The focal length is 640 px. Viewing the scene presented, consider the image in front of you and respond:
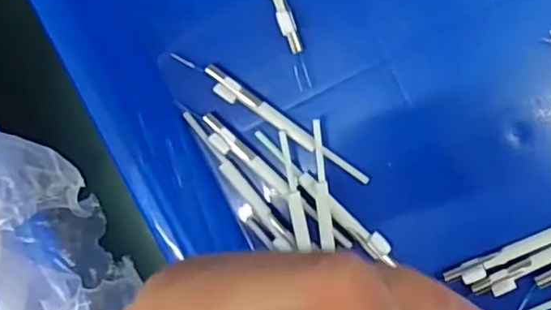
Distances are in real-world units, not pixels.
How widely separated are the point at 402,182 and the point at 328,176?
27mm

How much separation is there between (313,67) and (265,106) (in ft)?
0.073

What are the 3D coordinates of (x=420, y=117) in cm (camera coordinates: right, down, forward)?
(5.3, -1.4, 22.4)

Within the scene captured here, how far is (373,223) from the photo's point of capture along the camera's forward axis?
0.229m

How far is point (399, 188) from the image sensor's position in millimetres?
227

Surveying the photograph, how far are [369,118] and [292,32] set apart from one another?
0.041 metres

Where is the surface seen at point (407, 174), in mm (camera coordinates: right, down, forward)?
(48, 7, 226)

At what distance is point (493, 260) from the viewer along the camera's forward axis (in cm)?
21.7

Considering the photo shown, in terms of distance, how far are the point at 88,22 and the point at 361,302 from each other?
164mm

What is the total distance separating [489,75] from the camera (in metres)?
0.216

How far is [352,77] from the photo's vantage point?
22.7cm

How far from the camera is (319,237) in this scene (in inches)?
8.99

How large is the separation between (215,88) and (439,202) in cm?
9.0

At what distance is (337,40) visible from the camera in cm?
22.6

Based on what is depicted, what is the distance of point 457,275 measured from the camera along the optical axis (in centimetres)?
22.0

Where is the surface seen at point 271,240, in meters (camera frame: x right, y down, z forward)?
(0.000, 0.031, 0.235)

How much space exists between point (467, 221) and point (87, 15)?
14.9 cm

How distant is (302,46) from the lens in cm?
22.6
